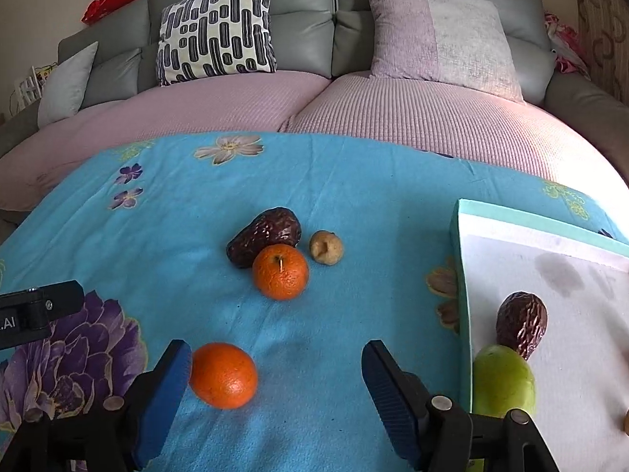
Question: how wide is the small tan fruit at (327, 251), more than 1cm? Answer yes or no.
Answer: Yes.

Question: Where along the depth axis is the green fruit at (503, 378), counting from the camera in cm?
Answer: Approximately 9.7cm.

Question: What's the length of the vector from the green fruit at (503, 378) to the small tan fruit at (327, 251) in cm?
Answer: Approximately 13.5cm.

